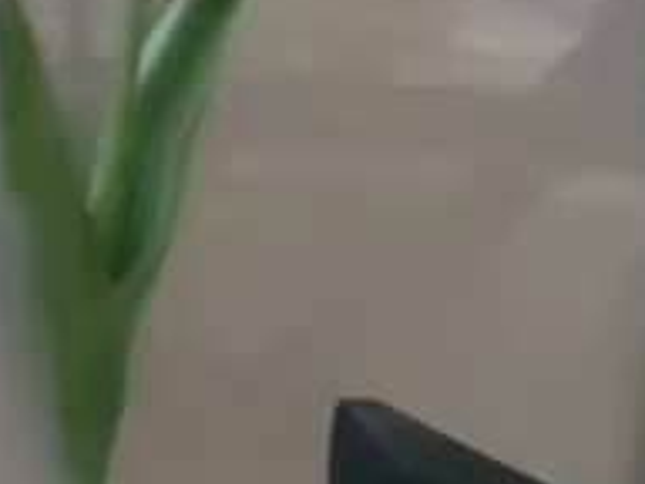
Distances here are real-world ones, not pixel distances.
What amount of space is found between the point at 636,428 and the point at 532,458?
1.16 inches

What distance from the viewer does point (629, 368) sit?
27.4cm

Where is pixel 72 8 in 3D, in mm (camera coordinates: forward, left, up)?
(185, 43, 40)

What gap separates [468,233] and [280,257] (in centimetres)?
4.4

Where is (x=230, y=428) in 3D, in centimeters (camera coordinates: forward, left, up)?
(22.3, 1.9, -3.8)

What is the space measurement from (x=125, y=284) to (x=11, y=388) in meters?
0.030

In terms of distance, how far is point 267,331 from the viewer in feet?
0.726

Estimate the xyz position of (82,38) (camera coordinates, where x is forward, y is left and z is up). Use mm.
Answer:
(187, 42, 36)

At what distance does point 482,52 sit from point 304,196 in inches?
1.83

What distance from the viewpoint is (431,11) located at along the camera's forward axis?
0.222m

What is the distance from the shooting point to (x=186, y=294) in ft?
0.689

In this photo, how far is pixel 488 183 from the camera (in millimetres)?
240

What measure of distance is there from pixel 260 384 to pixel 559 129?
83 millimetres

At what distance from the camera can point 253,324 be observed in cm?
22.0

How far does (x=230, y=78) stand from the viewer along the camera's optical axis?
203mm

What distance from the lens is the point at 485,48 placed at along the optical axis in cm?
23.0

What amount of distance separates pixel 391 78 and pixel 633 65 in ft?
0.193

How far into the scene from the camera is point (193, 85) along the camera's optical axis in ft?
0.631
